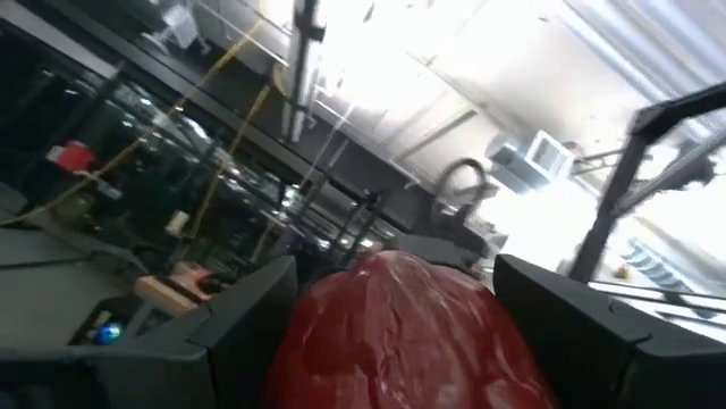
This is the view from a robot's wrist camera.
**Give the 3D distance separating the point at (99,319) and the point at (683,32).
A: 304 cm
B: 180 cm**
A: 304 cm

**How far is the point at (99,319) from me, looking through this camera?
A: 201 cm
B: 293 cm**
A: 201 cm

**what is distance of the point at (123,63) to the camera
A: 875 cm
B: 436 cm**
B: 436 cm

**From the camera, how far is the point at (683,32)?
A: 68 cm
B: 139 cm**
B: 139 cm

